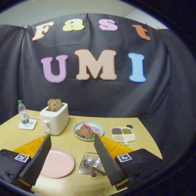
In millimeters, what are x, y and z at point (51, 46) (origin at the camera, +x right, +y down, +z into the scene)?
(-416, -604, 651)

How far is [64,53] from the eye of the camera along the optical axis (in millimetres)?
676

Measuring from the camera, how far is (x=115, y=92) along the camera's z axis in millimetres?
757

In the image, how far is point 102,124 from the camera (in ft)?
2.129

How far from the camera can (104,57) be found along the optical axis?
0.680m

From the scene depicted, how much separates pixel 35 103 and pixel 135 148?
1.063m

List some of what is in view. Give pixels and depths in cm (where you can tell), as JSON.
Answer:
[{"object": "pink plate", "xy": [58, 162], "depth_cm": 26.7}, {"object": "wire cutlery holder", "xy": [89, 162]}]

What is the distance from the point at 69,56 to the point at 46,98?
0.536 meters

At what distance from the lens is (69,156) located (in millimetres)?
312

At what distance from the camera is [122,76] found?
2.355ft

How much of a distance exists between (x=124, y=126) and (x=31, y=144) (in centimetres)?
63.0

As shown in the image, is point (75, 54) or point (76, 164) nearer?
point (76, 164)

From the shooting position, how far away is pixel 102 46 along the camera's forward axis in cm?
65.3

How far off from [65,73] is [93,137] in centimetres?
62.8

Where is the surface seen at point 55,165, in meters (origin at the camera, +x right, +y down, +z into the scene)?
(-0.161, 0.348, 0.247)

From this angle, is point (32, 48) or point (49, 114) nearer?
point (49, 114)

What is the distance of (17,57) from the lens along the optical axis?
2.095 feet
